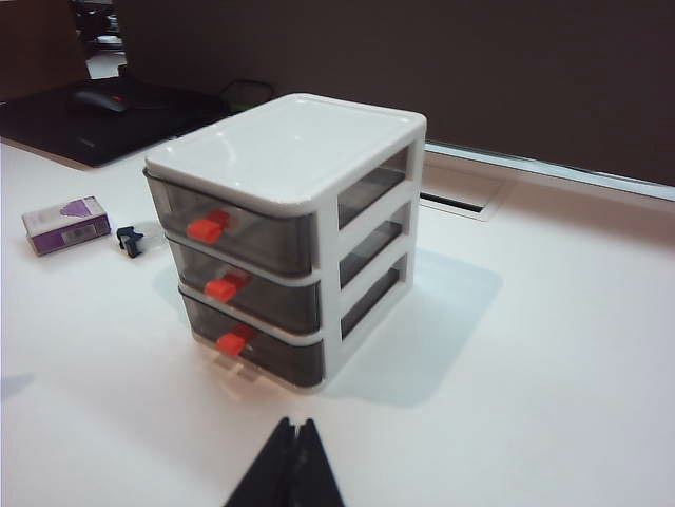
Of the two, pixel x=317, y=463 and pixel x=212, y=458, which one is farther back?
Answer: pixel x=212, y=458
Checking: how far is pixel x=436, y=269 from pixel x=286, y=195? I need it in cm. A rough figure will do. Digits only.
Answer: 24
Who is nearer to the camera, pixel x=349, y=98 or pixel x=394, y=231?
Answer: pixel x=394, y=231
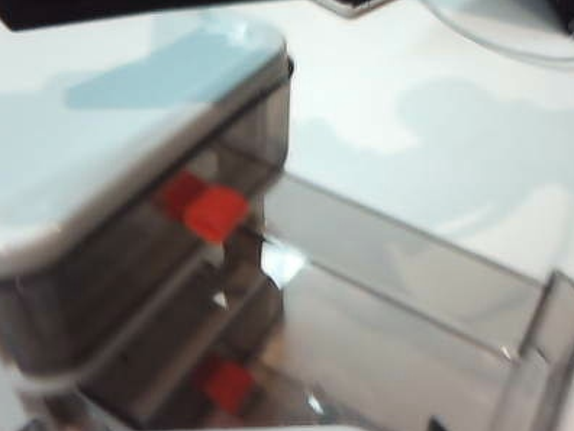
Of the two, pixel x=486, y=319 and pixel x=44, y=23, which one is farther back?
Answer: pixel x=486, y=319
Checking: how far is pixel x=513, y=173 from pixel x=44, y=23? I need it in cm. A rough figure will do. Digits only.
Answer: 32
Who is nearer to the camera, pixel x=548, y=299 or pixel x=466, y=58?
Answer: pixel x=548, y=299
